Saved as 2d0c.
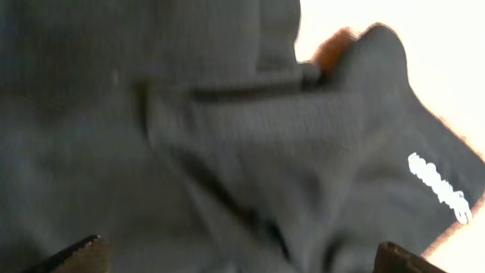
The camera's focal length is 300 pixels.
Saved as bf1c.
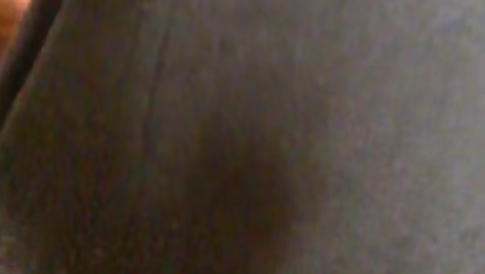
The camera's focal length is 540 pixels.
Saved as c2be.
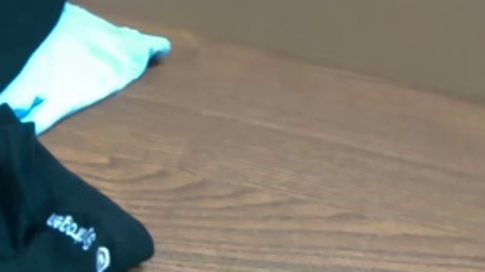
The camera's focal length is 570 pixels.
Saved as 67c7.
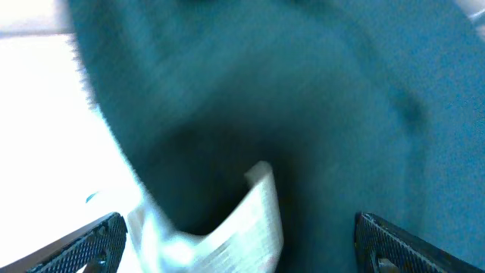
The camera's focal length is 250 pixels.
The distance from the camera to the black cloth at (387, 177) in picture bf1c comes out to 17.5 cm.
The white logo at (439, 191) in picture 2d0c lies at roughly 21.2 cm from the camera.
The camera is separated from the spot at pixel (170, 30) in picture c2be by 60.0 cm.
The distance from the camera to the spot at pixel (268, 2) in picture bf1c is 15.9 cm.
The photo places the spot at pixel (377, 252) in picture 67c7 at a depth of 8.2 cm.
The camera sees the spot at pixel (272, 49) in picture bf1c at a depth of 16.3 cm.
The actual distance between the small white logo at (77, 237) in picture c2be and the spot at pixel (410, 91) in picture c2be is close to 42.3 cm.
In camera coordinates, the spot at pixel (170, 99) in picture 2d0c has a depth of 16.5 cm.
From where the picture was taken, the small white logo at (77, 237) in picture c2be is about 29.9 cm away.
